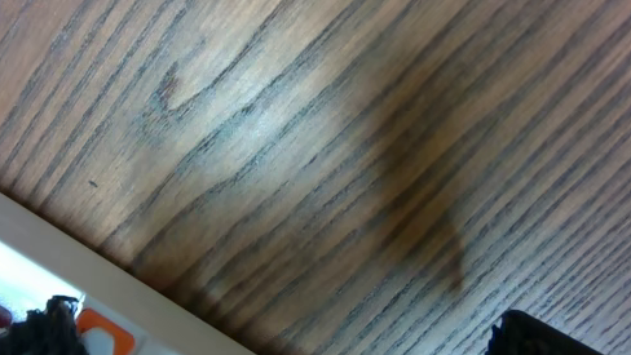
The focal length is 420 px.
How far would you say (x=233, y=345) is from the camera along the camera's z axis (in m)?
0.117

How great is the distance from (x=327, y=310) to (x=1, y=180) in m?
0.101

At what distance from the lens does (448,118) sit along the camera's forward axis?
107mm

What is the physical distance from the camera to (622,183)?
0.353 ft

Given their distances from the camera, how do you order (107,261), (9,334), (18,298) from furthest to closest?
(107,261) > (18,298) > (9,334)

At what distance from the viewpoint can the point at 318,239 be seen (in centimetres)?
11.4

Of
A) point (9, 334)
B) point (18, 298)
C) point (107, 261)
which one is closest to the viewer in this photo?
point (9, 334)

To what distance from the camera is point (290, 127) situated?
0.359 feet

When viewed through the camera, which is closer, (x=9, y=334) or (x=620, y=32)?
(x=9, y=334)

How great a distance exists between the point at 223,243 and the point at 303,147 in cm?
3.5

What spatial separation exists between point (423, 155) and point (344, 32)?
0.037 metres

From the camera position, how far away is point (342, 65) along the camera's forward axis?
106 mm

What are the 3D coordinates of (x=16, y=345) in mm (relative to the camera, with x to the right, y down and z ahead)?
(-52, 29, 70)

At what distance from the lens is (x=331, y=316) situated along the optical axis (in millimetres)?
118

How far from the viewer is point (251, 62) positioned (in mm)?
107

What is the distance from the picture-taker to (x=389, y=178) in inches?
4.34

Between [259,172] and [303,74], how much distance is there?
0.092ft

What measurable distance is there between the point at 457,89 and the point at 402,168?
24 millimetres

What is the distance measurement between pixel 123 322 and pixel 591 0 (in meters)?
0.136

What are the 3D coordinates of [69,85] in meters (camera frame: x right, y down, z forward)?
(-0.067, -0.025, 0.110)

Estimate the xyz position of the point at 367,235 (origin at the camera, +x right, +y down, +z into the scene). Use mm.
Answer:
(14, 16, 113)

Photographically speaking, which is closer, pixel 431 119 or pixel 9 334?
pixel 9 334
